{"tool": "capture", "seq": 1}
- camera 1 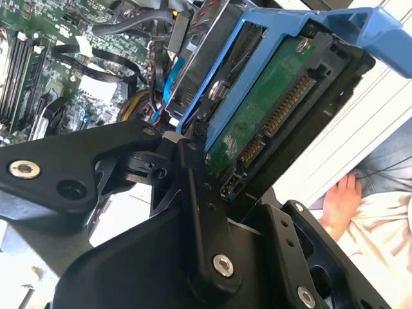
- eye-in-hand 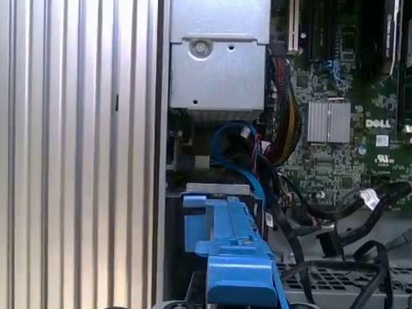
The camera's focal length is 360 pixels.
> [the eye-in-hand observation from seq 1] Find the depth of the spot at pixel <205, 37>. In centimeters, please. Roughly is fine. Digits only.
24
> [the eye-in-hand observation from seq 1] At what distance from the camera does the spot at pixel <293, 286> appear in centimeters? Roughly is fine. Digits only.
32
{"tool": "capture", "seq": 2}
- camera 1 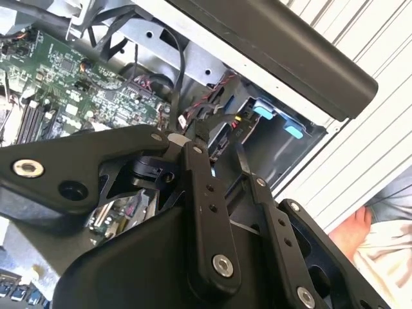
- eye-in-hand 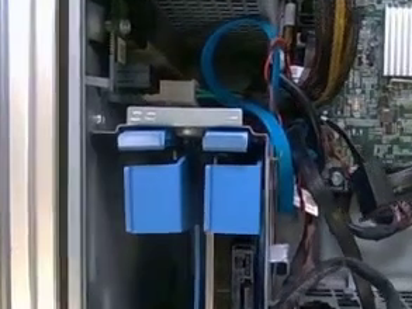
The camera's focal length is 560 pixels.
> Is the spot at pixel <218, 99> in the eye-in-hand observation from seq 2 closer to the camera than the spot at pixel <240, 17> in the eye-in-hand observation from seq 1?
Nope.
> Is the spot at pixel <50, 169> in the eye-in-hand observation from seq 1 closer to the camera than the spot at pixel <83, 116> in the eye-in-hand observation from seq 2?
Nope.
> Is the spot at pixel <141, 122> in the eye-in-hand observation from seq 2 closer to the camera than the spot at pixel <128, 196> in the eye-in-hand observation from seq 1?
Yep.
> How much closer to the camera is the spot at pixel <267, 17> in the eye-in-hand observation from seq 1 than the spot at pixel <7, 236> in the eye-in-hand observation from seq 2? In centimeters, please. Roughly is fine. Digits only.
15
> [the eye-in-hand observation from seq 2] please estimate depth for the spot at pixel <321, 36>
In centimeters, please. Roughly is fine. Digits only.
27
